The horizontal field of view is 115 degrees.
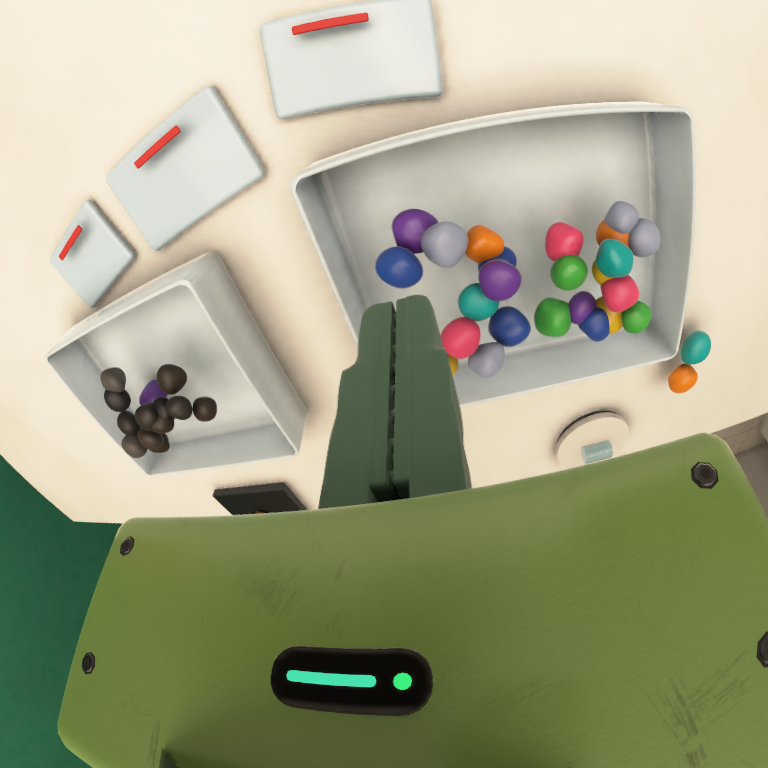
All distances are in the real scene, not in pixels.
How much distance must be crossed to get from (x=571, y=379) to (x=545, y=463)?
21.0 cm

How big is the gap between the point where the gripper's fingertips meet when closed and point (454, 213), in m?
0.17

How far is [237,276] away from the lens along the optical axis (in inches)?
12.42

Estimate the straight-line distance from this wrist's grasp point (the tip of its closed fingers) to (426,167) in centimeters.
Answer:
16.8

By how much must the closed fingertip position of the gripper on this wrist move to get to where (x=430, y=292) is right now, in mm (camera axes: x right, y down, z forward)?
(33, -46, 176)

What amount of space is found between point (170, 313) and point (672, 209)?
1.509 feet

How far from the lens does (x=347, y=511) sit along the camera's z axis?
0.05 m

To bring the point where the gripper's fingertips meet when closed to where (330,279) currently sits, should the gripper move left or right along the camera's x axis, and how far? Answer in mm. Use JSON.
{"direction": "left", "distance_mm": 44}

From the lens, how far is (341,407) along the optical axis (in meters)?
0.09

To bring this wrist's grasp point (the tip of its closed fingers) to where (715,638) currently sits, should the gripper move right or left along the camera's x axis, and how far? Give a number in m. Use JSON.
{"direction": "right", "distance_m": 0.027}

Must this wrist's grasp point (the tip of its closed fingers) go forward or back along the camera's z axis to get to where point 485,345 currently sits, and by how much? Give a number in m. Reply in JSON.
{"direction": "forward", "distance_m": 0.122}

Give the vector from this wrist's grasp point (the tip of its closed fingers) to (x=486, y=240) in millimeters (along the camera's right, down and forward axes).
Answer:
(59, -61, 86)

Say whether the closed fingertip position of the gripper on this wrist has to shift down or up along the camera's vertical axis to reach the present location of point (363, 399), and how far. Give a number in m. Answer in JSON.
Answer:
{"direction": "down", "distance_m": 0.035}

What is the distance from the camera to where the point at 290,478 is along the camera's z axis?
1.676 ft

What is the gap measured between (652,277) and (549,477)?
35.2 centimetres

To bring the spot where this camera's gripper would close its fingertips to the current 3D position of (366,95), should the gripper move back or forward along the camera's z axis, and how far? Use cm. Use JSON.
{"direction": "forward", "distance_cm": 6.8}

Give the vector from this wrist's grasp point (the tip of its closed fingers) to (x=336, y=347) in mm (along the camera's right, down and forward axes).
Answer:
(-53, -3, 222)

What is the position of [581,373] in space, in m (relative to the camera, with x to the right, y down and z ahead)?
(0.174, -0.009, 0.307)

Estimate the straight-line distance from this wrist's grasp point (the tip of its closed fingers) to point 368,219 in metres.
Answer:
0.17

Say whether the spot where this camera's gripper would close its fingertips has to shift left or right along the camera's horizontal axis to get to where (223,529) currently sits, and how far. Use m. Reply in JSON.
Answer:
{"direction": "left", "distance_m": 0.033}
